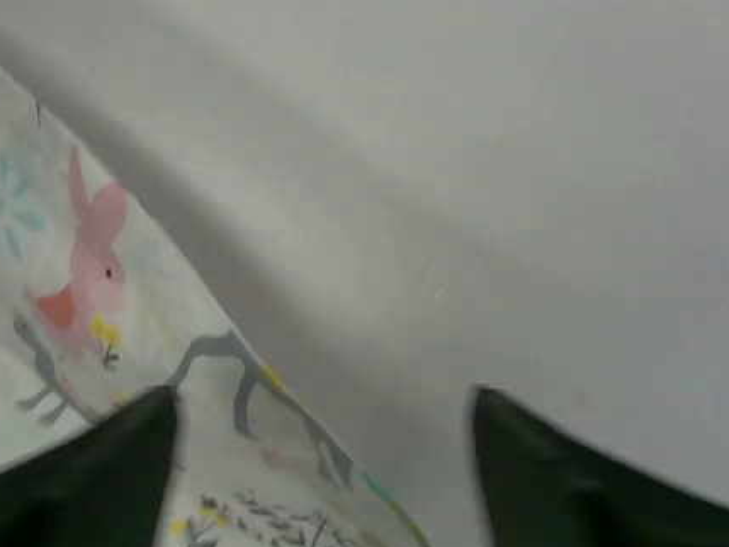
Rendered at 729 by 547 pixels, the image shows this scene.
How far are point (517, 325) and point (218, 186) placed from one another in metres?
0.167

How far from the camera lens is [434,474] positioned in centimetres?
33.3

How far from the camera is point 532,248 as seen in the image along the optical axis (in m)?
0.343

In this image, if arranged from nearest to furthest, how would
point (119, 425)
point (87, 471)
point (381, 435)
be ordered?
point (87, 471) < point (119, 425) < point (381, 435)

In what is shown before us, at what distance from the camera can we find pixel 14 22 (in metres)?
0.347

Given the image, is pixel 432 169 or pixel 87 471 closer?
pixel 87 471

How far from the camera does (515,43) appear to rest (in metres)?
0.351

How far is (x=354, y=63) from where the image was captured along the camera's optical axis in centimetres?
34.9

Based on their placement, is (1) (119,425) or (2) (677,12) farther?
(2) (677,12)

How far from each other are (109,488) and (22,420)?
27.3 cm

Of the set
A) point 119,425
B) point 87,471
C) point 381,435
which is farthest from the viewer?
point 381,435

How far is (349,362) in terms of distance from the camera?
33.7 centimetres

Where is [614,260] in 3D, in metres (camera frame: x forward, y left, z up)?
(0.344, -0.125, 0.006)

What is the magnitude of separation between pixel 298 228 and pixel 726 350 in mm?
222

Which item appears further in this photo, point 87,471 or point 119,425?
point 119,425

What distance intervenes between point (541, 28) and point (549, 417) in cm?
19.7

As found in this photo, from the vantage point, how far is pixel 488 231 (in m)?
0.344

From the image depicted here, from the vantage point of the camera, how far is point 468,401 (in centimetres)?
33.7

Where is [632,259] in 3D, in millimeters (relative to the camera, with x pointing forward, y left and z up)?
(344, -134, 7)

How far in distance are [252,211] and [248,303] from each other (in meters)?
0.047

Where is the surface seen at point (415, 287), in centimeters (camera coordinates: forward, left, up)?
(34.1, -2.5, -0.8)

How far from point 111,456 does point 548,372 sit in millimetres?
273

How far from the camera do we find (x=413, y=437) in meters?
0.335
